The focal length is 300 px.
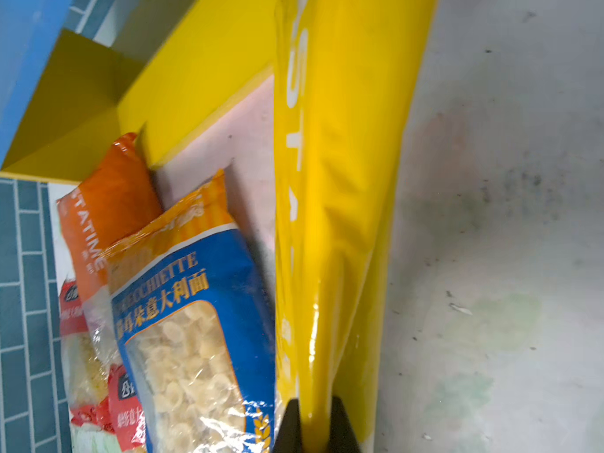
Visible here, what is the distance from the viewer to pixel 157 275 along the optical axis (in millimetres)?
256

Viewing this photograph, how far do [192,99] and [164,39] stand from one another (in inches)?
3.69

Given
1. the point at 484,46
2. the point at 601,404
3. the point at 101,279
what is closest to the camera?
the point at 601,404

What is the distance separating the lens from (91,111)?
1.301 feet

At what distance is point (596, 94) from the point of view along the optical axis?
0.136 m

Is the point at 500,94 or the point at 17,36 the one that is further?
the point at 17,36

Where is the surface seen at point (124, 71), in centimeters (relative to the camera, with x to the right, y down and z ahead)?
(-23.5, -19.1, 41.4)

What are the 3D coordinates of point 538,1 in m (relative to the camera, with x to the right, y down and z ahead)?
(0.118, -0.105, 0.151)

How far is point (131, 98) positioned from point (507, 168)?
429 millimetres

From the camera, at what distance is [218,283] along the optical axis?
231mm

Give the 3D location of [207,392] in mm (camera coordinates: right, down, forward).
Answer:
(-73, 121, 227)

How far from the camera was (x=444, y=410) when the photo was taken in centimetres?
17.0

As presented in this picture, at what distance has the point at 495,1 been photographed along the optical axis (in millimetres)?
163

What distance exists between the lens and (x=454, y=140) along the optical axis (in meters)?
0.172

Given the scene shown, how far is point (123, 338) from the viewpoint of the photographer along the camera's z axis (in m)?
0.275

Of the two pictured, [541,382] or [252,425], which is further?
[252,425]

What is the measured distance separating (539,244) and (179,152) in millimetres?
342

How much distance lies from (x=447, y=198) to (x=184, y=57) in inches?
11.89

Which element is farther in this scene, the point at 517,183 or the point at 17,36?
the point at 17,36

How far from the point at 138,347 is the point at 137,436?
0.357 feet

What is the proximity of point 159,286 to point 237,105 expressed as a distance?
6.69 inches

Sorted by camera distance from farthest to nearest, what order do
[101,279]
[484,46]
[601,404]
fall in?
1. [101,279]
2. [484,46]
3. [601,404]

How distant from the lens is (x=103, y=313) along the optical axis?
14.14 inches
